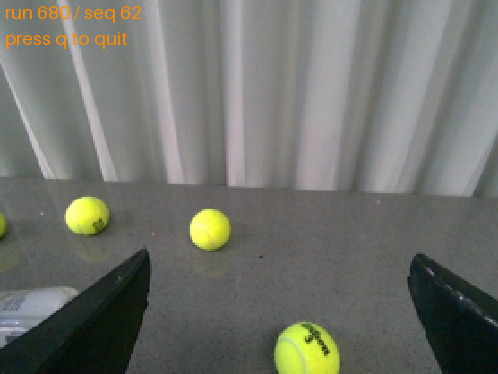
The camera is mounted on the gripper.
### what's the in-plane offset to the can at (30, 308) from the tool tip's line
248 millimeters to the left, 210 millimeters down

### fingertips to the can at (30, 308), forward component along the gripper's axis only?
150 millimeters

